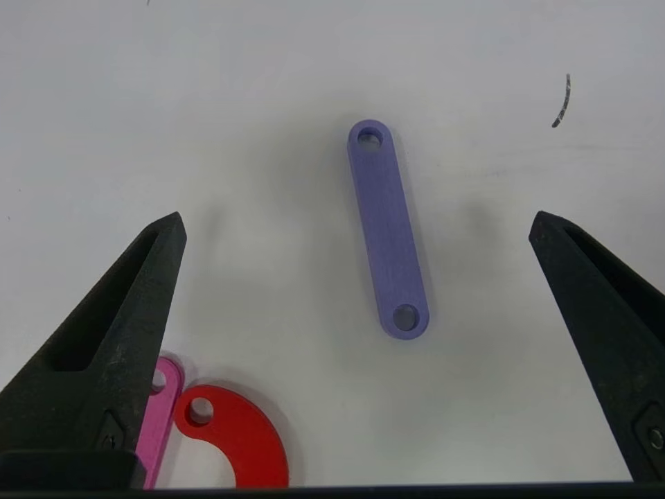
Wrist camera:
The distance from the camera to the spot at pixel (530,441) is 6.9 in.
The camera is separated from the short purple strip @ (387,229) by 6.8 in.
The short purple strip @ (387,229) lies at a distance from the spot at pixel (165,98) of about 4.3 in.
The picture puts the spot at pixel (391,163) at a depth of 7.0 in.
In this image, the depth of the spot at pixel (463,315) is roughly 7.0 in.
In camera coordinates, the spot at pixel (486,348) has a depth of 7.0 in.
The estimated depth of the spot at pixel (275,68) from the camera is 7.5 in.
